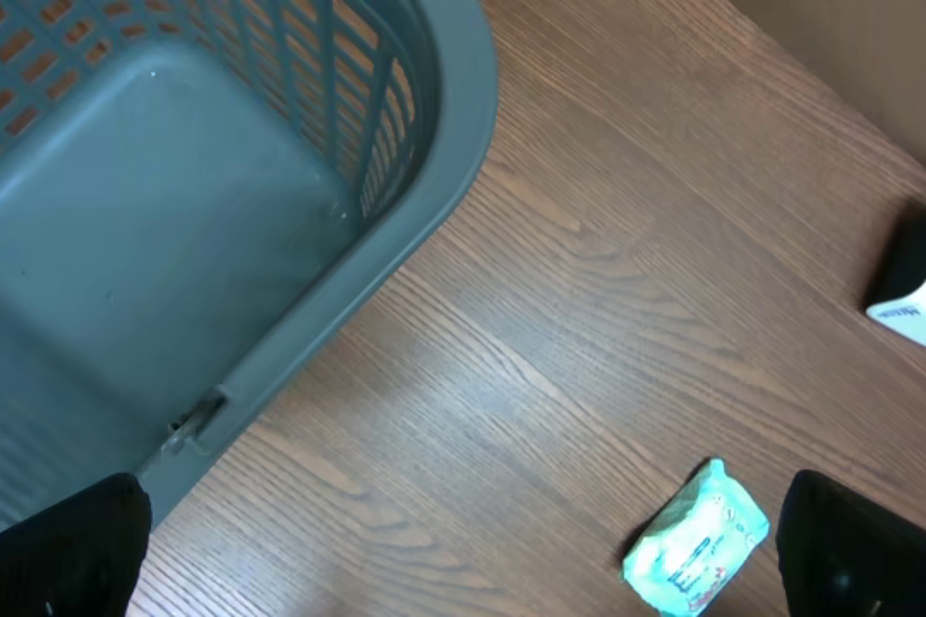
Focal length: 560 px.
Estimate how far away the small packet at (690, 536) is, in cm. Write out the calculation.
Actual span ≈ 7.4 cm
Endpoints: (661, 511), (733, 574)
Apparent span = sqrt((733 - 661)^2 + (574 - 511)^2) = 96 px
Distance = focal length * actual span / apparent span = 560 * 7.4 / 96 = 43.2 cm
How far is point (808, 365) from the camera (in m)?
0.495
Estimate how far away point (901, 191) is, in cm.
51.5
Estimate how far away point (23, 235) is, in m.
0.423
